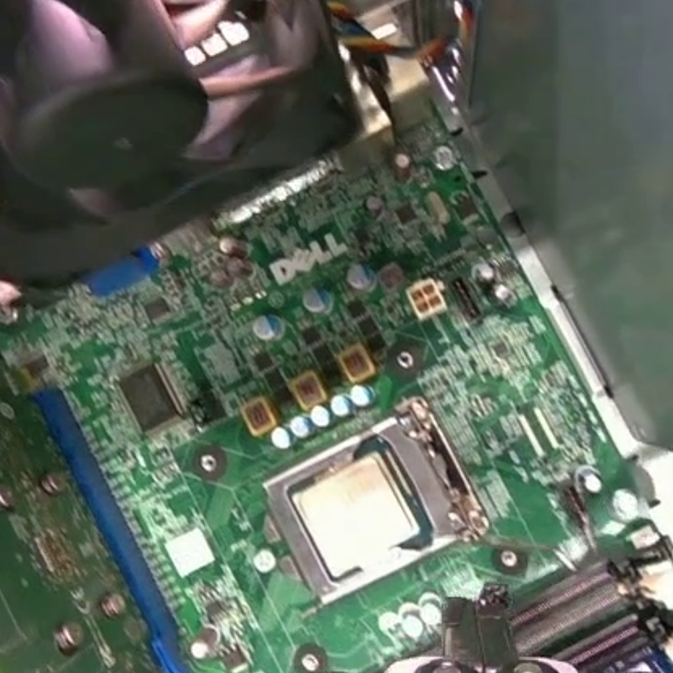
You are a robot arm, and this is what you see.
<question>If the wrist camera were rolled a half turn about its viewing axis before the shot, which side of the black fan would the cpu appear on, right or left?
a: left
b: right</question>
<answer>a: left</answer>
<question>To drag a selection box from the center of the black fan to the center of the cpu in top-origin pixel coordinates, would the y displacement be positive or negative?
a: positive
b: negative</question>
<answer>a: positive</answer>
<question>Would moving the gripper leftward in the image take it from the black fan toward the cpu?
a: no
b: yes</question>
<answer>a: no</answer>
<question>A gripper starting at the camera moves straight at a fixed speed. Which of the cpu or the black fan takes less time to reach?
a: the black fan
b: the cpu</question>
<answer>a: the black fan</answer>
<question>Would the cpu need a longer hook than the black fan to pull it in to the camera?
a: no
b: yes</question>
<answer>b: yes</answer>
